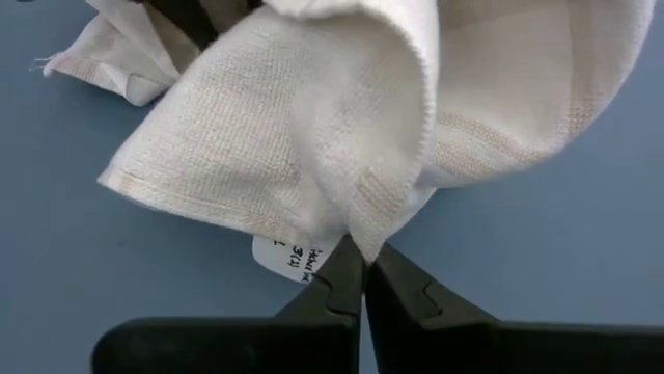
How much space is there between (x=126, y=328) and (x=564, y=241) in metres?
0.22

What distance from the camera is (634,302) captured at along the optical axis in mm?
182

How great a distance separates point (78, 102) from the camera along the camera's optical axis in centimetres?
19.4

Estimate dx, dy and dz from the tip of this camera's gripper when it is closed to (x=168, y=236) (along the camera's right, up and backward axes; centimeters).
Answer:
(-9.3, -0.5, -6.0)

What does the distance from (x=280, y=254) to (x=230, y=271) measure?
0.03 metres

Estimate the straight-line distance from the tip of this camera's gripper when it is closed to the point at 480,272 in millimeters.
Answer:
101

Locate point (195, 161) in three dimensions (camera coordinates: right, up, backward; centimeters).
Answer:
(-4.1, 0.8, -10.1)

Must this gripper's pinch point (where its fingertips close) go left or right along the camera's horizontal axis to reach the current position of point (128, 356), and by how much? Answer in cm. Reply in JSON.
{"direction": "left", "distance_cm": 3.2}

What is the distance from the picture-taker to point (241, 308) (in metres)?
0.16

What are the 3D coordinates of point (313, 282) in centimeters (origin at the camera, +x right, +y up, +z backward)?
(-0.4, -2.0, -7.1)

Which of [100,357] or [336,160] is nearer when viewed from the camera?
[100,357]

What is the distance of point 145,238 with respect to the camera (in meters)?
0.17

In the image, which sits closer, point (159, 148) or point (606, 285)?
point (159, 148)

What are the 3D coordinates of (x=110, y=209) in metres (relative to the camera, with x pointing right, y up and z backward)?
(-0.114, -0.010, -0.171)

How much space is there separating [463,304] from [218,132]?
7.9cm

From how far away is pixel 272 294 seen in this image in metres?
0.16

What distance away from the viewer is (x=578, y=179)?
21.0cm

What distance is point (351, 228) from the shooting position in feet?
0.33

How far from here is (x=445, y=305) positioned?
0.06 m

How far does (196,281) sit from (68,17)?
199 mm

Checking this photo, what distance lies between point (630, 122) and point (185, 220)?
300mm

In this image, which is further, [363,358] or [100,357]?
[363,358]

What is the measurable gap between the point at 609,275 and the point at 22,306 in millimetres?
297

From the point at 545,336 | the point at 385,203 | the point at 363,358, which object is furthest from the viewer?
the point at 363,358

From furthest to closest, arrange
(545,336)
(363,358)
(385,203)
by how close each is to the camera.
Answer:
(363,358)
(385,203)
(545,336)

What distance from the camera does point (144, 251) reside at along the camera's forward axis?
0.17 m

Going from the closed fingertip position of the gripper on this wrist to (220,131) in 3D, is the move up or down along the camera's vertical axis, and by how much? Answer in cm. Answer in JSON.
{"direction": "up", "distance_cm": 3.6}
